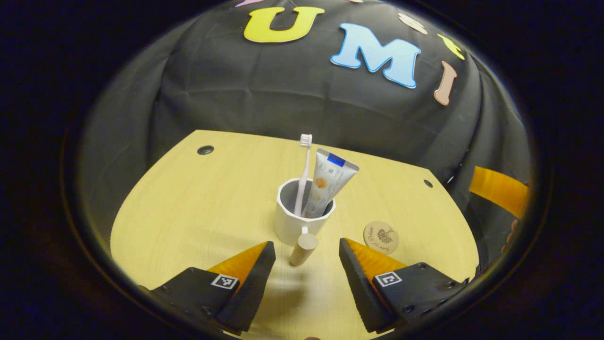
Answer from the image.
[request] Range to the point at (x=398, y=100)?
A) 144 mm B) 261 mm C) 80 mm D) 472 mm
[reply] D
[request] Estimate the true distance between the point at (x=396, y=113) and the point at (x=348, y=242).
A) 1245 mm B) 642 mm
[reply] B
[request] depth of the point at (x=384, y=82)
A) 619 mm B) 431 mm C) 889 mm
[reply] B
[request] Which of the point at (x=412, y=238) and the point at (x=330, y=112) is at the front, depth-wise?
A) the point at (x=412, y=238) B) the point at (x=330, y=112)
[reply] A
[request] Can you tell how far the point at (x=396, y=113) is from the camera?
A) 951 mm B) 512 mm
[reply] B
[request] Distance from camera: which is greater, the point at (x=348, y=242) or the point at (x=274, y=191)?
A) the point at (x=274, y=191) B) the point at (x=348, y=242)
[reply] A
[request] Straight-line distance, the point at (x=330, y=112) to the point at (x=398, y=100)?
A) 197 mm B) 316 mm C) 123 mm
[reply] B
